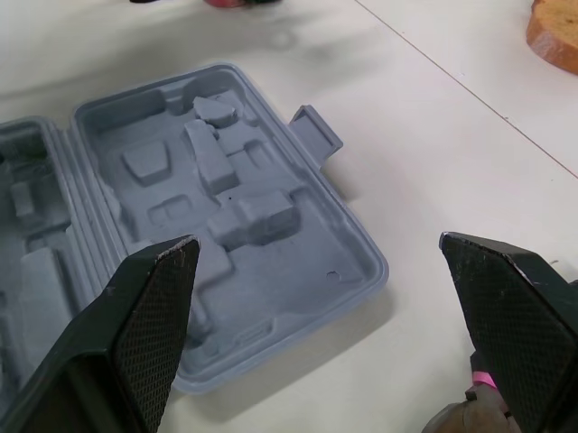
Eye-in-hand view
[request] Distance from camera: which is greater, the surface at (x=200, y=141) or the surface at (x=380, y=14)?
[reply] The surface at (x=380, y=14)
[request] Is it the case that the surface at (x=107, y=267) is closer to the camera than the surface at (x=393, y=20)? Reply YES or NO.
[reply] YES
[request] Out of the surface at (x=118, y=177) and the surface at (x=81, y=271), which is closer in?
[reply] The surface at (x=81, y=271)
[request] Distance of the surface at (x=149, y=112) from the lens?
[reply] 0.252 m
